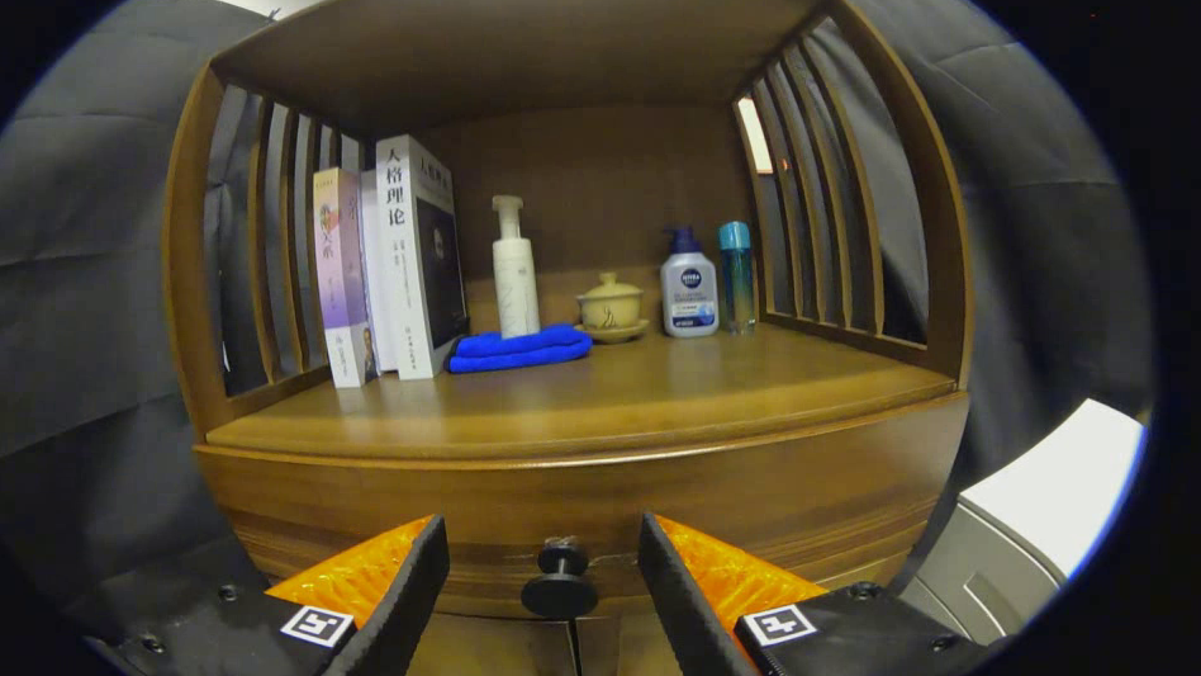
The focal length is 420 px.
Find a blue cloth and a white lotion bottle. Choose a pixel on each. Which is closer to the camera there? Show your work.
Blue cloth: pixel (488, 351), depth ≈ 37.3 cm
White lotion bottle: pixel (511, 247), depth ≈ 42.2 cm
Compare the depths: 37.3 < 42.2
Closer to the camera: blue cloth
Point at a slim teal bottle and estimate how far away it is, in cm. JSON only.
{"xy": [736, 282], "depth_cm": 42.6}
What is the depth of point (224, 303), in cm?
71.2
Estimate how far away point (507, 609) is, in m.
0.201
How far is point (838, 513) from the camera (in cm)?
18.1
